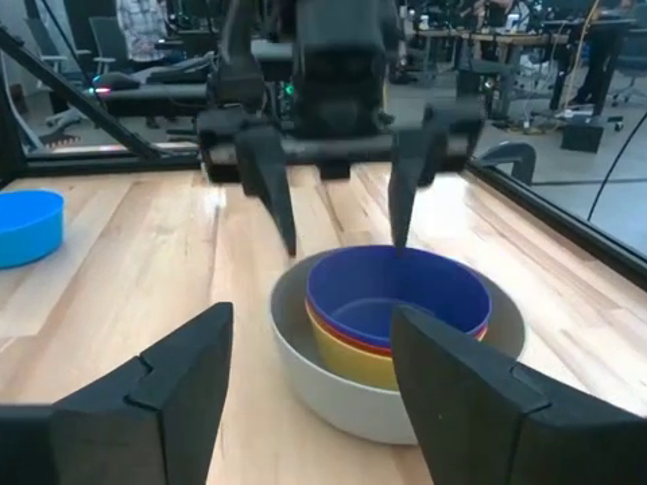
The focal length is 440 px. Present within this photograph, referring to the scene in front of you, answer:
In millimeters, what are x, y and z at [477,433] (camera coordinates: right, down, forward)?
(24, 30, 72)

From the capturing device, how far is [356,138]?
0.973 ft

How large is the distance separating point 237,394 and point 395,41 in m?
0.25

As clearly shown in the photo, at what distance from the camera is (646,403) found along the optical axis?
306 millimetres

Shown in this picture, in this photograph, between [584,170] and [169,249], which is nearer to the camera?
[169,249]

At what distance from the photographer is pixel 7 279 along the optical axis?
15.92 inches

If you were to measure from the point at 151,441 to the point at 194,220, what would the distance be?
1.674 feet

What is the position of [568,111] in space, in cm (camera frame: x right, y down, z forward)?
(238.5, -129.2, 455.5)

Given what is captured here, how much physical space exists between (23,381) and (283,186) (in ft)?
0.76

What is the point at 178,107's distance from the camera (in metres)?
1.09

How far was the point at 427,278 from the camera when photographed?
314 mm

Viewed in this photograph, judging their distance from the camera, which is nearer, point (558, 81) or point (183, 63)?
point (183, 63)

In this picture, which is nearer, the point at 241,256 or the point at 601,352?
the point at 601,352

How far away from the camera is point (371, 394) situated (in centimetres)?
23.0

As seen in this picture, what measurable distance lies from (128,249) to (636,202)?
3.53 m

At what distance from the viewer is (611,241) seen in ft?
1.58

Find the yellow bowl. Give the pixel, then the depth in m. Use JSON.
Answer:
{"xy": [328, 340], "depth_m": 0.261}

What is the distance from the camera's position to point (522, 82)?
492.6 cm

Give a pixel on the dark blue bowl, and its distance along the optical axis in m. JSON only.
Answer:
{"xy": [398, 295], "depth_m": 0.325}
